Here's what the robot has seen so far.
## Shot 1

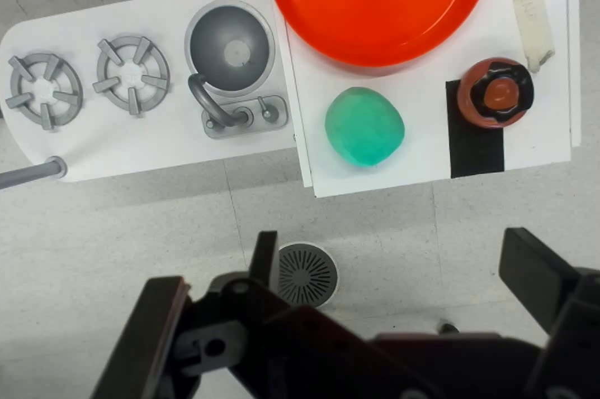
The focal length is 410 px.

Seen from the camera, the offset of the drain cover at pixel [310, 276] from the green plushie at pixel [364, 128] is 0.060 meters to the left, 0.293 meters down and 0.940 meters forward.
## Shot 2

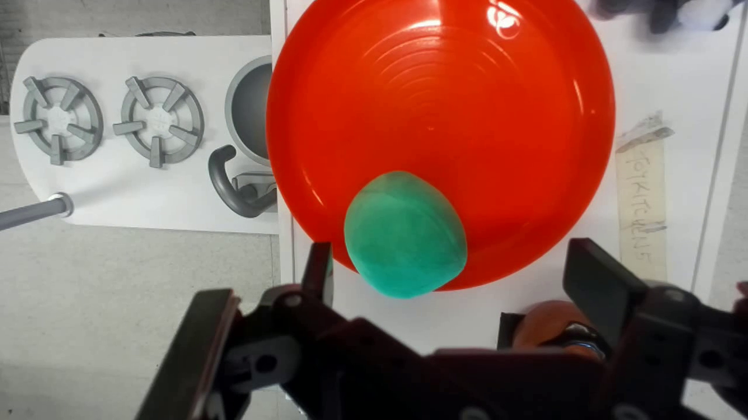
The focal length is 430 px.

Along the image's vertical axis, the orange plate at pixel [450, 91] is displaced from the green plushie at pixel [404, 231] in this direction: up.
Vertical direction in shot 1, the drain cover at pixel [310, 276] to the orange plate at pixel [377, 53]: up.
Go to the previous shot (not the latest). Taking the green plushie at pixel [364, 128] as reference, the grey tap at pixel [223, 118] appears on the left side in the photo.
